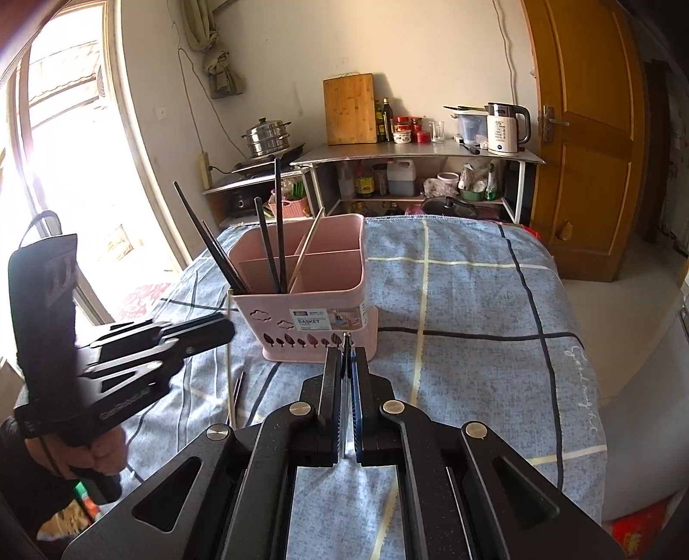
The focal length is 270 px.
Input: What's the depth to point x=356, y=98?
Output: 1227 millimeters
Input: Can you tell how far point x=459, y=396 is from the camera?
Output: 236 millimeters
Input: Estimate the depth separation of point x=212, y=211 relative to point x=438, y=142.
Output: 327 millimeters
